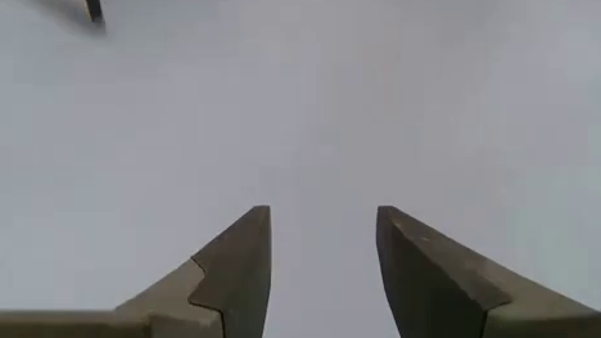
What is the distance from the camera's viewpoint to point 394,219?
0.095m

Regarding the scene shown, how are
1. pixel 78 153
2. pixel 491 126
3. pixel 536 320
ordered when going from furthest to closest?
1. pixel 491 126
2. pixel 78 153
3. pixel 536 320

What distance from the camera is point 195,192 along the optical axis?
277 mm

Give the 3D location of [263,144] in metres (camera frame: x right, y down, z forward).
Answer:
(-0.027, -0.018, 0.306)

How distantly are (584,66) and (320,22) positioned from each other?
0.282m

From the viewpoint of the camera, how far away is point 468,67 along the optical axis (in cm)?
39.5

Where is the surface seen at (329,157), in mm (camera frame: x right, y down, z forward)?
(21, -9, 314)

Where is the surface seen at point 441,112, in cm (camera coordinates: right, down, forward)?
(12.0, -4.9, 36.1)

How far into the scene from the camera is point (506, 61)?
0.412 m

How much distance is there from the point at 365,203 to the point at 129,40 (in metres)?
0.225

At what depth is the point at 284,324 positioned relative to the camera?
251 millimetres

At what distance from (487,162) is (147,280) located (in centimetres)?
27.3

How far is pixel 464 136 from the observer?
1.157 ft

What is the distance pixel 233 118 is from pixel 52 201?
0.435 ft

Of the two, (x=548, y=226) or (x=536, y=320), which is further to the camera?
(x=548, y=226)

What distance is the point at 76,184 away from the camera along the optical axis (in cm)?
26.2

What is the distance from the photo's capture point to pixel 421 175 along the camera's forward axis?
32.5cm

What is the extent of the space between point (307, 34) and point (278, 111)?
0.092 meters

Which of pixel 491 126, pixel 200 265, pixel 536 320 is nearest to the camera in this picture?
pixel 536 320

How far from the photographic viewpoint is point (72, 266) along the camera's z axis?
0.239 m

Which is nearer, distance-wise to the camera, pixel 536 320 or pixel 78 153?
pixel 536 320

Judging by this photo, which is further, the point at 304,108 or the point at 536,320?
the point at 304,108

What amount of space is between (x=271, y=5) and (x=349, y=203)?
0.201m
